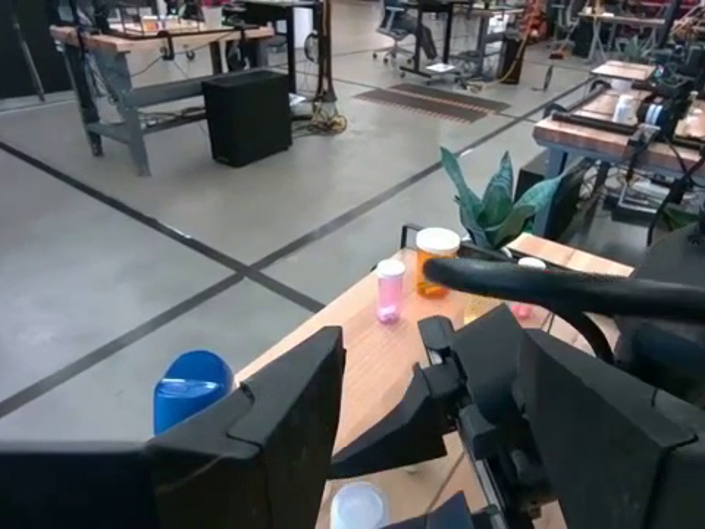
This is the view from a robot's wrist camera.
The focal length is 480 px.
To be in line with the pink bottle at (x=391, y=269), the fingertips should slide 1.6 cm to the left.
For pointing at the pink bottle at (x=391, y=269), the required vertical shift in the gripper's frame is down.
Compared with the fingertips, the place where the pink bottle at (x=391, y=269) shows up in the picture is higher.
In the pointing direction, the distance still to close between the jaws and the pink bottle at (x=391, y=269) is 33.4 cm.
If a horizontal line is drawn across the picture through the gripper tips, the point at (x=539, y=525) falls below it.
